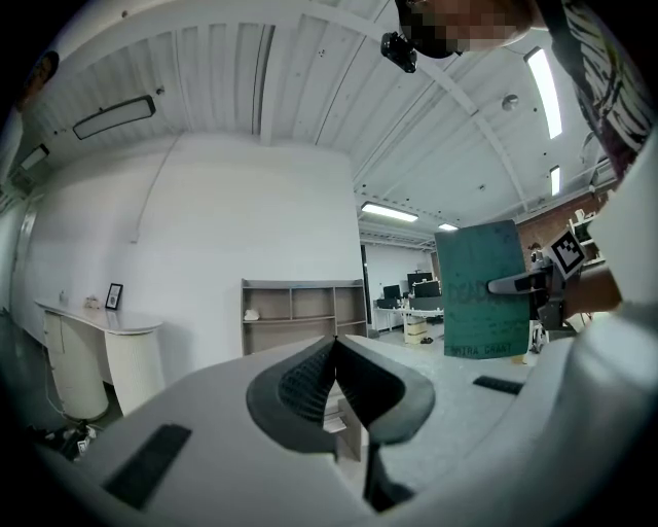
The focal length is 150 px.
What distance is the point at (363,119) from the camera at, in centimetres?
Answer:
126.8 cm
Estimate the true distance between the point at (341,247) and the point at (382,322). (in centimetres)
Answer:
332.9 cm
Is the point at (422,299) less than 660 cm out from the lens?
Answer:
yes
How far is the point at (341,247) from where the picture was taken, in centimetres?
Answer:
134.8 cm
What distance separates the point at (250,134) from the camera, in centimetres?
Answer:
126.2 cm
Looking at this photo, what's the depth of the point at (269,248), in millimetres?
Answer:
1115 mm
